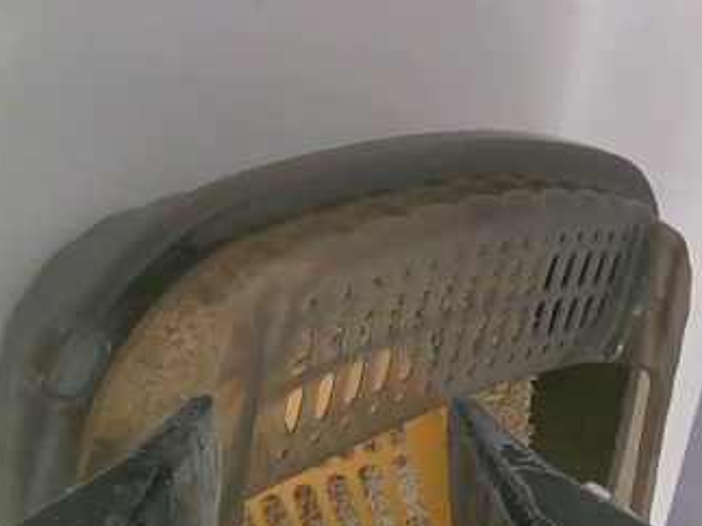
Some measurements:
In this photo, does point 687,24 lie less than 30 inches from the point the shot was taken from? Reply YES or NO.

YES

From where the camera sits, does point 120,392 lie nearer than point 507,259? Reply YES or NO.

YES

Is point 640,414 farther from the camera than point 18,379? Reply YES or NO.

YES

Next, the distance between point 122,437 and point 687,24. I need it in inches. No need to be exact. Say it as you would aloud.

Fifteen inches

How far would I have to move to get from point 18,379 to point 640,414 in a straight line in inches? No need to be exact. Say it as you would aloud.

Ten inches

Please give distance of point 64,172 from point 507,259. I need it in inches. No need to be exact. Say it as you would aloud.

Five inches

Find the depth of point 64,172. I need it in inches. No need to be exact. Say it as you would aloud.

Eight inches

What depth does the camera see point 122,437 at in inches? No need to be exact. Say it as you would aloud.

Six inches

